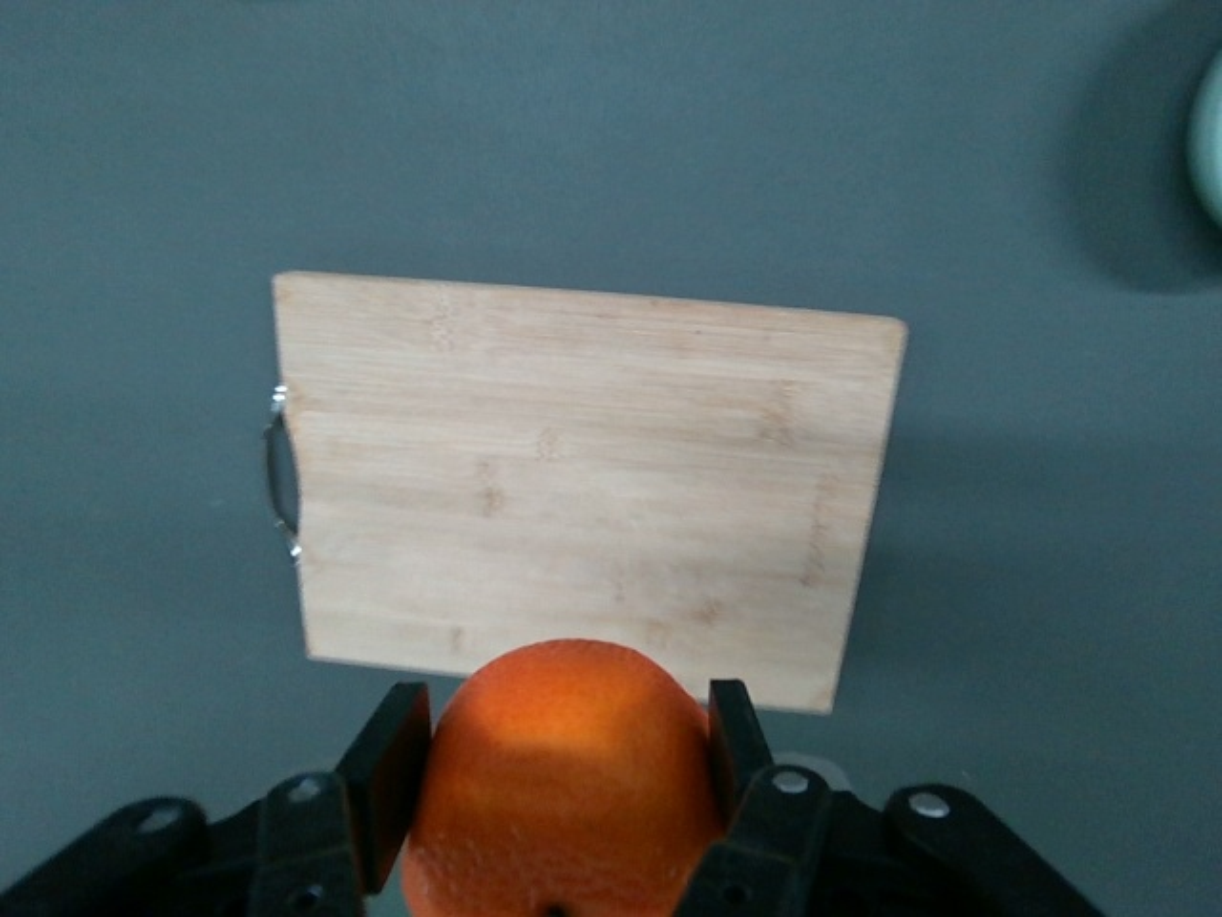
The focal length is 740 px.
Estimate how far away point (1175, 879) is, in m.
0.49
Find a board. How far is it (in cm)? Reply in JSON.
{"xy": [642, 472], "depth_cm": 40.9}
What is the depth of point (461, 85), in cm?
36.3
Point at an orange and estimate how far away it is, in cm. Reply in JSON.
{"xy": [569, 801], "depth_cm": 13.1}
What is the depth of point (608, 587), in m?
0.44
